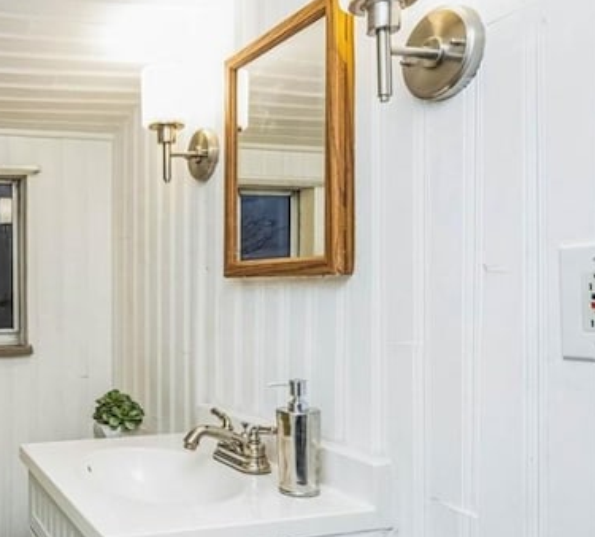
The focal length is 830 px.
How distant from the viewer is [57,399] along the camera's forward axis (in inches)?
123

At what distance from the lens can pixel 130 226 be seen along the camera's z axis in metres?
2.92

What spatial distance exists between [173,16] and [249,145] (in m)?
0.48

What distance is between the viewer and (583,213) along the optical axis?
983mm

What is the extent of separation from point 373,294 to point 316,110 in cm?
38

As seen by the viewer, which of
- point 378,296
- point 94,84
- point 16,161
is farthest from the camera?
point 16,161

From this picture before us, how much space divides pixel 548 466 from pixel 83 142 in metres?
2.54

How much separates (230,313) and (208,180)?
36 cm

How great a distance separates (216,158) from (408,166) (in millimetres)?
827

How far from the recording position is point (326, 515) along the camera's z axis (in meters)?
1.28

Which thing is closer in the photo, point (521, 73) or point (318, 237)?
point (521, 73)

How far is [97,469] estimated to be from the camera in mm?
1719

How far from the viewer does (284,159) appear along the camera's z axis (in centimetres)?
168

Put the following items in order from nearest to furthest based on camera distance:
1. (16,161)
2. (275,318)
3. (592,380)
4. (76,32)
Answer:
(592,380) → (275,318) → (76,32) → (16,161)

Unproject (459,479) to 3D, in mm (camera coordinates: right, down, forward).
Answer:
(229, 299, 1189)

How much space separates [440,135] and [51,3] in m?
1.13

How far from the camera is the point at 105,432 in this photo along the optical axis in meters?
2.63

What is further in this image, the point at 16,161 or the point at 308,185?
the point at 16,161

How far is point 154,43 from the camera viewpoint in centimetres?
222

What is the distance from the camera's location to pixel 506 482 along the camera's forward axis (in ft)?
3.61

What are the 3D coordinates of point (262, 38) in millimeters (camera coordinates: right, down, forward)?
(-75, -484, 1757)

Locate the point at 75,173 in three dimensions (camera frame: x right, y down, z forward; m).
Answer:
(-0.87, -0.37, 3.17)

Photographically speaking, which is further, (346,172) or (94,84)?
(94,84)
